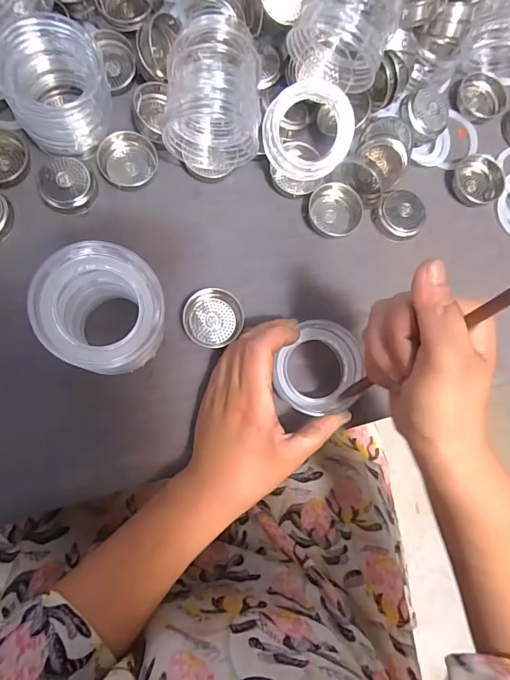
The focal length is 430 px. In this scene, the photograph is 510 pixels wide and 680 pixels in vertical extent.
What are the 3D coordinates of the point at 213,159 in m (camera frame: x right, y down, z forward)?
(-0.032, -0.141, 0.341)

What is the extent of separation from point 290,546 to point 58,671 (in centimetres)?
21.4

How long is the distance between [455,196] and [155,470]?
0.342 m

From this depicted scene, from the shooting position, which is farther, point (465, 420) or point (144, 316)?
point (144, 316)

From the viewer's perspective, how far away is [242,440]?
27.2 cm

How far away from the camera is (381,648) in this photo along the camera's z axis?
0.359 metres

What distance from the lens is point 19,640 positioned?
0.252m

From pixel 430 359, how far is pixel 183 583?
0.296m

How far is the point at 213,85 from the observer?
301 mm

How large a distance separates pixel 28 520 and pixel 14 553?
0.030 metres

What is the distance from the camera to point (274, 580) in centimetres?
37.0

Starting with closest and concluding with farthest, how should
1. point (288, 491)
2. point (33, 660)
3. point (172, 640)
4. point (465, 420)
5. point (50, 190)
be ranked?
point (465, 420), point (33, 660), point (172, 640), point (50, 190), point (288, 491)

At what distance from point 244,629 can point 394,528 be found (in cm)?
22.7

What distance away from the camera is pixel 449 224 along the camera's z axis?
38.4 centimetres

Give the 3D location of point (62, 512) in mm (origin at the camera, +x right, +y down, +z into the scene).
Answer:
(-193, 173, 434)

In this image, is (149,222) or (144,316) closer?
(144,316)

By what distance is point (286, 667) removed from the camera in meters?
0.242

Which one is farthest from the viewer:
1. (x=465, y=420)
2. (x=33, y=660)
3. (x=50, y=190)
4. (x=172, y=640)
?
(x=50, y=190)

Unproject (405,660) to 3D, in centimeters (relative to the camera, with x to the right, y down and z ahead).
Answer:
(12.8, 27.4, 37.0)

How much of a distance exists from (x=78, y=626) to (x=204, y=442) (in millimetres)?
128

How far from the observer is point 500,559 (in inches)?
8.94

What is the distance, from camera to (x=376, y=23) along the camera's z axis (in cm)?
29.4
